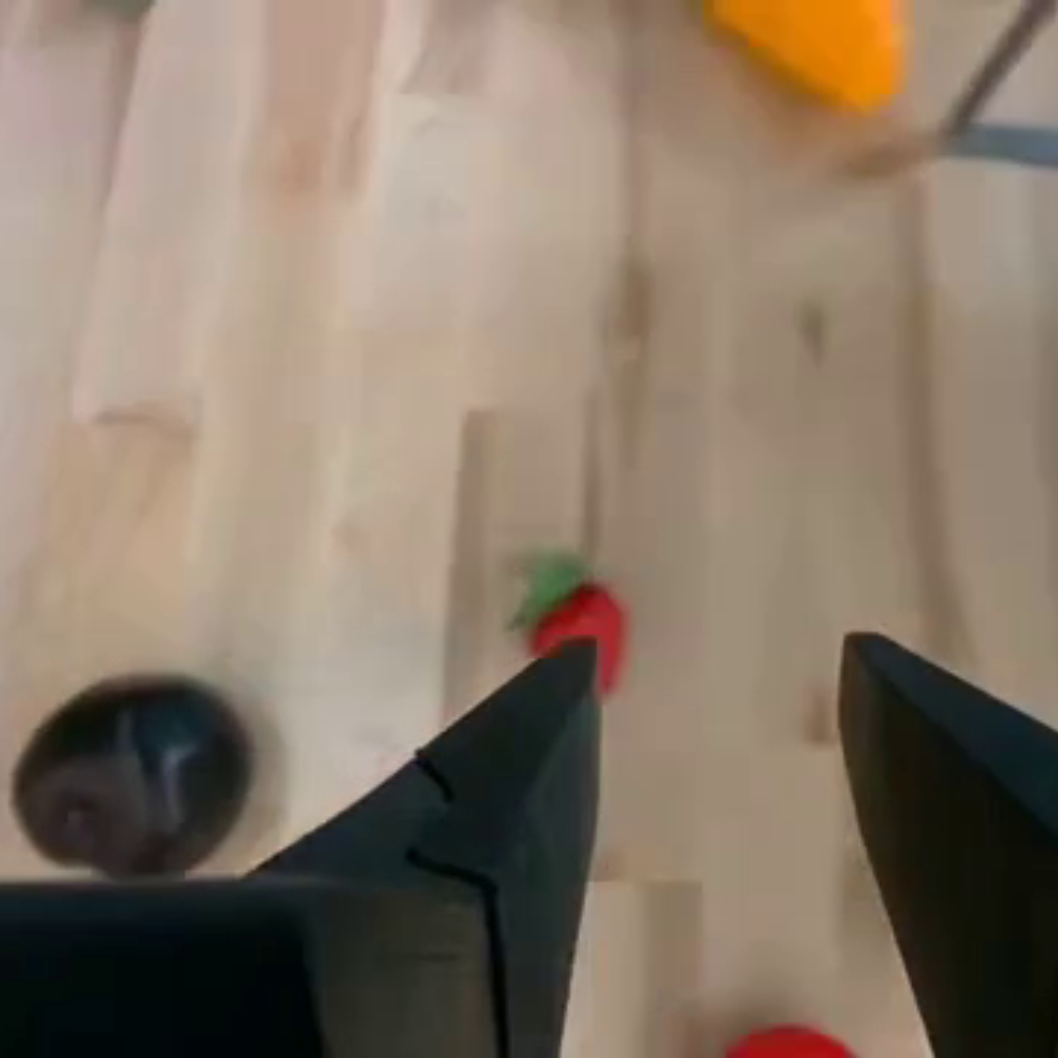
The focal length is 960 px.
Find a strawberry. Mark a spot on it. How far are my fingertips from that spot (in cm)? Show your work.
Where the fingertips would meet: pixel (741, 687), depth ≈ 10.9 cm
Strawberry: pixel (568, 612), depth ≈ 30.0 cm
Forward = object depth - fingertip depth = 30.0 - 10.9 = 19.1 cm
Right of the fingertips ≈ -3.5 cm
Down from the fingertips ≈ 0.9 cm
Straight-line distance = sqrt(forward^2 + right^2 + down^2) = sqrt(19.1^2 + (-3.5)^2 + 0.9^2) = 19.4 cm
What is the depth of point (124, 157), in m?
0.344
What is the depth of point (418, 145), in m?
0.361
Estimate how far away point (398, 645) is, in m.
0.313
